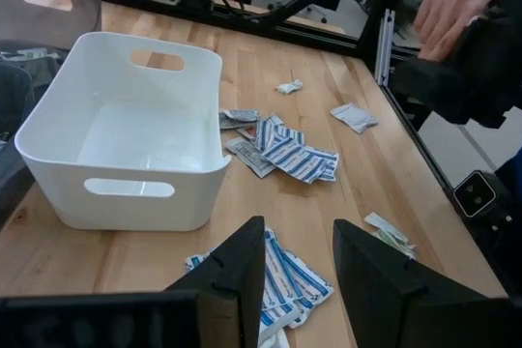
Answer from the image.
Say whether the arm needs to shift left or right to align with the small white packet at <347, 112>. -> Right!
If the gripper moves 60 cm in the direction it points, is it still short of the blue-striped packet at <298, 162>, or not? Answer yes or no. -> No.
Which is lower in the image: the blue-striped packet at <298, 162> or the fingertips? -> In the image, the fingertips appear lower than the blue-striped packet at <298, 162>.
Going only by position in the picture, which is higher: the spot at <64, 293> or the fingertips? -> The fingertips are higher in the picture.
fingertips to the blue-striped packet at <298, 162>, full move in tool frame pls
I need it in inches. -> In the end effector's own frame, reaching the blue-striped packet at <298, 162> takes a move of 0.6 in to the right, 2.1 in down and 9.7 in forward.
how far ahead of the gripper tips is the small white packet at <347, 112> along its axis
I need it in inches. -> The small white packet at <347, 112> is 15.7 in ahead.
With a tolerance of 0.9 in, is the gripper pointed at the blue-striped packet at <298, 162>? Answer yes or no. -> No.
